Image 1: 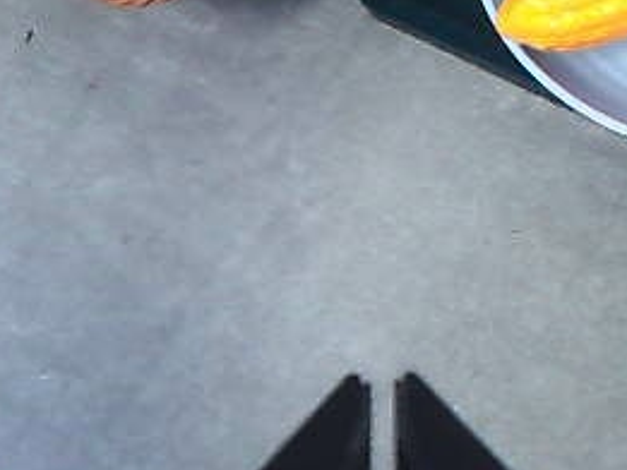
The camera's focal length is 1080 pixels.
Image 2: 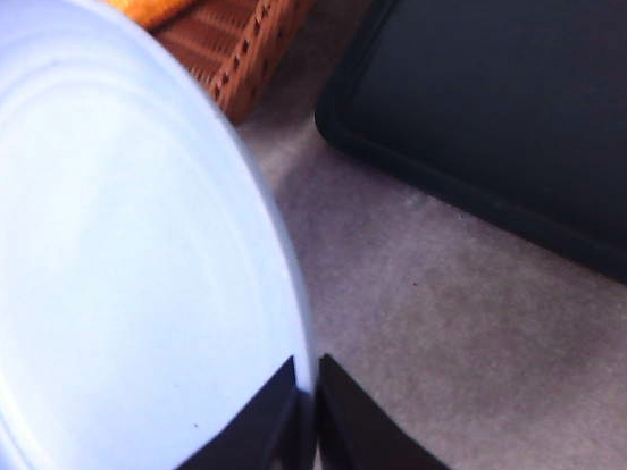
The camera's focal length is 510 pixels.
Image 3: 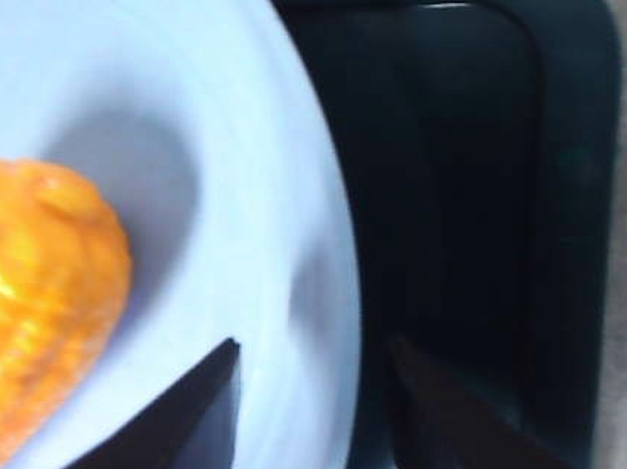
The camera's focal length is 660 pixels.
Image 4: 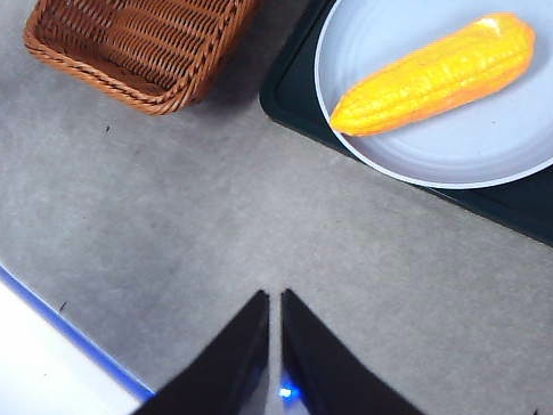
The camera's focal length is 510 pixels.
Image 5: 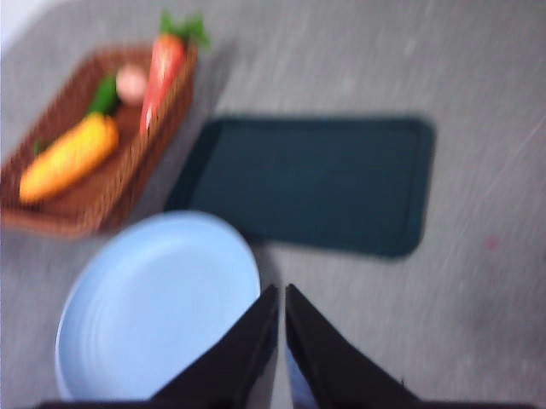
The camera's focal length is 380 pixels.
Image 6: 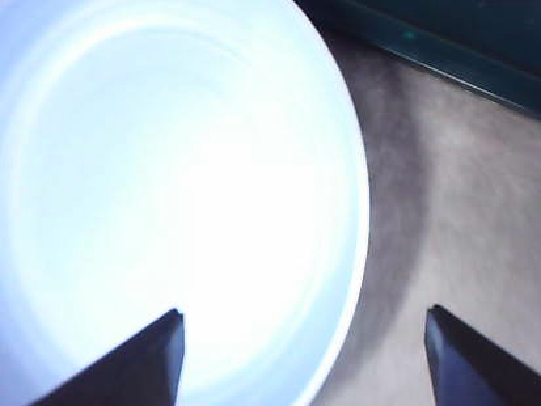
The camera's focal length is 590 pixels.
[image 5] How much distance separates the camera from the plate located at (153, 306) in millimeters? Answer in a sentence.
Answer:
The depth is 371 mm.
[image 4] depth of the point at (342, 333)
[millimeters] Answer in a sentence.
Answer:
I'd say 348 mm.
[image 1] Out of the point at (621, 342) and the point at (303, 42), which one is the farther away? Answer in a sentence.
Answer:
The point at (303, 42) is more distant.
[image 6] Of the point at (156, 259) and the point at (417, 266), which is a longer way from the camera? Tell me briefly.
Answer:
Farther: the point at (156, 259)
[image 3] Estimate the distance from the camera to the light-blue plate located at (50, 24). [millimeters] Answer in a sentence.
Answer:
The camera is 163 mm from the light-blue plate located at (50, 24).
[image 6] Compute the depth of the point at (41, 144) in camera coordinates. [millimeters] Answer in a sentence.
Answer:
I'd say 267 mm.
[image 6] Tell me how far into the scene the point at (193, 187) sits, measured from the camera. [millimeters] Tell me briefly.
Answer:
Roughly 232 mm from the viewpoint.
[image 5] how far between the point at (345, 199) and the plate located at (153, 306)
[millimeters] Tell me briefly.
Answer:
Estimated: 210 mm.
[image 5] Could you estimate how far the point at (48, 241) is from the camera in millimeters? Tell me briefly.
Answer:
About 459 mm from the camera.
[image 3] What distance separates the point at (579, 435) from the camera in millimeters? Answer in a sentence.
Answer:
Its depth is about 124 mm.
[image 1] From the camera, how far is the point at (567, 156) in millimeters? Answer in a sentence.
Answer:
I'd say 365 mm.
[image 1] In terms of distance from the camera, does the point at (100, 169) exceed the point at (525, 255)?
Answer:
Yes.
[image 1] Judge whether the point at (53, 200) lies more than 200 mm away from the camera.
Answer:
Yes.
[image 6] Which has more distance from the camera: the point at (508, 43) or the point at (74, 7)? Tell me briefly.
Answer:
The point at (74, 7).
